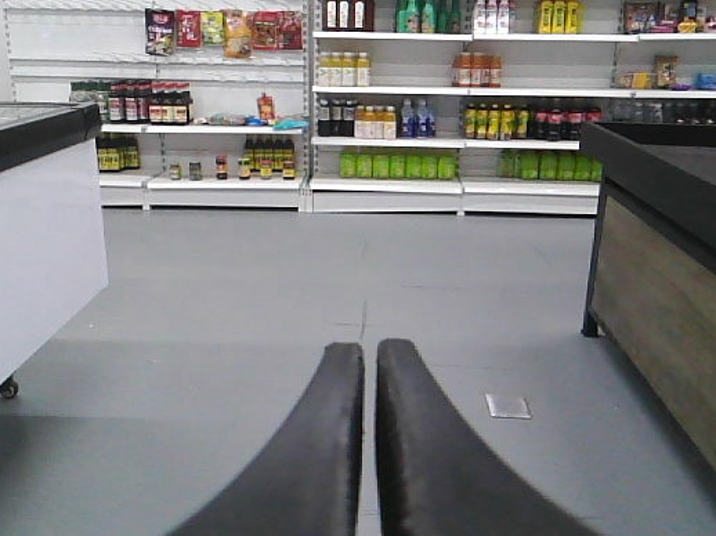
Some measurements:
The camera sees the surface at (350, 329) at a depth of 2.470 m.
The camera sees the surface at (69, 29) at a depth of 4.024 m.
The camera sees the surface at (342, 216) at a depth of 3.888 m.
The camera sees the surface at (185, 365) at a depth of 2.201 m.
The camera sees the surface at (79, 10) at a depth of 3.981 m.
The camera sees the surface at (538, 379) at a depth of 2.141 m.
